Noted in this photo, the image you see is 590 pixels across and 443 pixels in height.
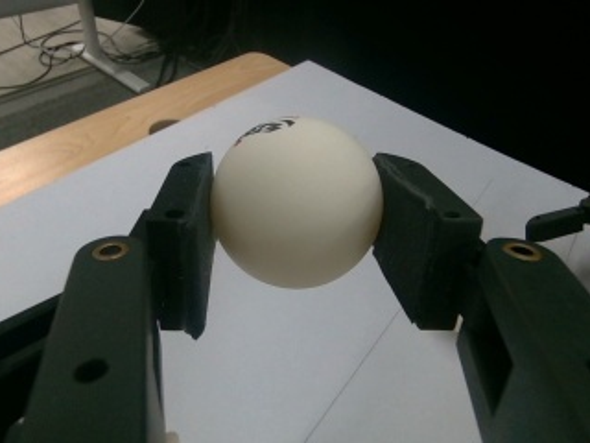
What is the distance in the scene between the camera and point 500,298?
0.229 feet

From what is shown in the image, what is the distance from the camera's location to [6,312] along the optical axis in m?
0.258

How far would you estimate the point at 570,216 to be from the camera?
326 mm

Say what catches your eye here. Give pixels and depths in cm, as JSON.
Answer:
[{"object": "cream ball", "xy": [295, 202], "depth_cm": 9.4}]

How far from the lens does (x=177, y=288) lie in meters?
0.082

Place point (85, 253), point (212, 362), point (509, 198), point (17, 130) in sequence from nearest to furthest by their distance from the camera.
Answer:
point (85, 253), point (212, 362), point (509, 198), point (17, 130)

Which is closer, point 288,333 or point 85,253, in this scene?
point 85,253

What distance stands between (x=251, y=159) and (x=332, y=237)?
2.8 cm

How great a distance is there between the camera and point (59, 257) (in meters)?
0.295

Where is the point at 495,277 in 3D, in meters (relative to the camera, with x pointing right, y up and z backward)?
(0.035, -0.010, -0.073)

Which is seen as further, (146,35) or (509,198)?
(146,35)

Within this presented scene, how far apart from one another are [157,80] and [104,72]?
0.248 metres

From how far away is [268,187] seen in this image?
0.313 ft

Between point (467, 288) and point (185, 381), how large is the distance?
21.5cm

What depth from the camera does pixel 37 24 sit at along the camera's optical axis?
2043mm

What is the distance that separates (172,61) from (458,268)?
7.114 ft

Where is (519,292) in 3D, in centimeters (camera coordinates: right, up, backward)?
(3.6, -1.2, -6.8)

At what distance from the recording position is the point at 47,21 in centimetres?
209.6
